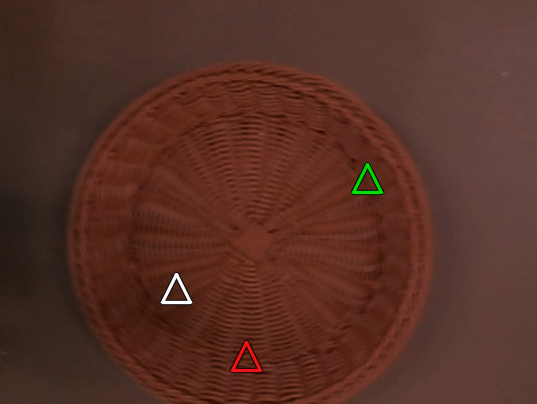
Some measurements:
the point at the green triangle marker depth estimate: 51.9 cm
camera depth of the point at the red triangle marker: 54.8 cm
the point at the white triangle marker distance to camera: 55.8 cm
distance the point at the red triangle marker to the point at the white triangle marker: 8.6 cm
